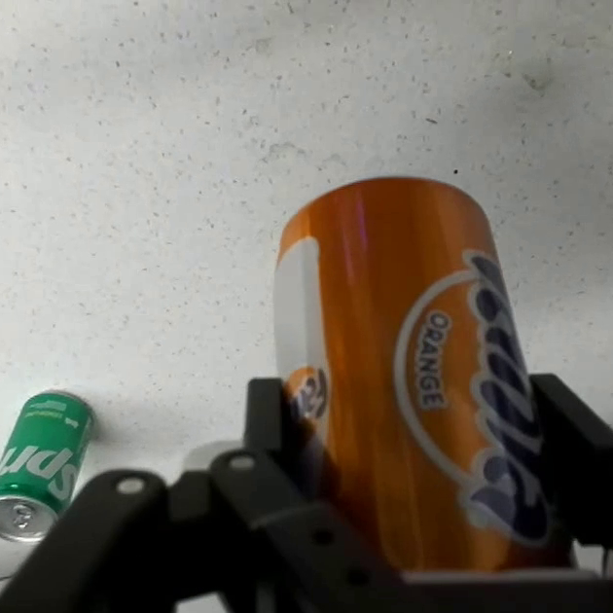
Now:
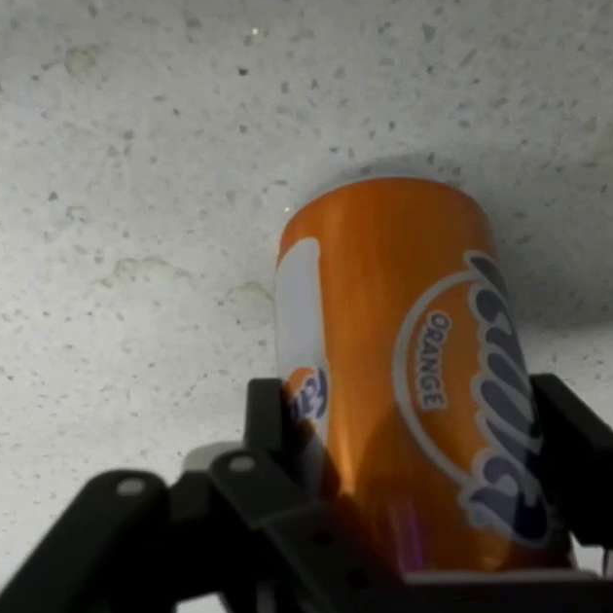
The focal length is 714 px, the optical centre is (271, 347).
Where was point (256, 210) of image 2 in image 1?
[336, 112]
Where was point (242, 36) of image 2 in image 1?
[328, 29]
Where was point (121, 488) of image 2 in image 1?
on the gripper
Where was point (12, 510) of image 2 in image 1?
[202, 331]
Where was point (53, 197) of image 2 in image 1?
[246, 112]
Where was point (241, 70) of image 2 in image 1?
[328, 44]
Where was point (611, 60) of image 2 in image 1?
[483, 25]
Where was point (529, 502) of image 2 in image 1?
on the gripper
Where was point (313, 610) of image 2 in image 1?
on the gripper
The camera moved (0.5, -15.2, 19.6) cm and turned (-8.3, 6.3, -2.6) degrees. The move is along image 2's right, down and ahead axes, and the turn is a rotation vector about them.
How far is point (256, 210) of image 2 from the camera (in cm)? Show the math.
Same point in image 1: (336, 112)
Lens distortion: small
With the camera's turn undone = (336, 112) rotated by (8.3, -6.3, 2.6) degrees = (272, -6)
Shift in y = -6 − 210 = -216 px
Pixels from centre = -6 − 347 = -353 px
Depth = (focal length × move down − pixels from centre × move ahead) ÷ shift = (714 × (-15.2) − (-353) × 19.6) ÷ (-216) = (-10852.8 − (-6918.8)) ÷ (-216) = -3934 ÷ (-216) = 18.2 cm
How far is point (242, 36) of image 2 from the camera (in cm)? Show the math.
Same point in image 1: (328, 29)
Lens distortion: small
With the camera's turn undone = (328, 29) rotated by (8.3, -6.3, 2.6) degrees = (269, -101)
Shift in y = -101 − 36 = -137 px
Pixels from centre = -101 − 347 = -448 px
Depth = (focal length × move down − pixels from centre × move ahead) ÷ shift = (714 × (-15.2) − (-448) × 19.6) ÷ (-137) = (-10852.8 − (-8780.8)) ÷ (-137) = -2072 ÷ (-137) = 15.1 cm
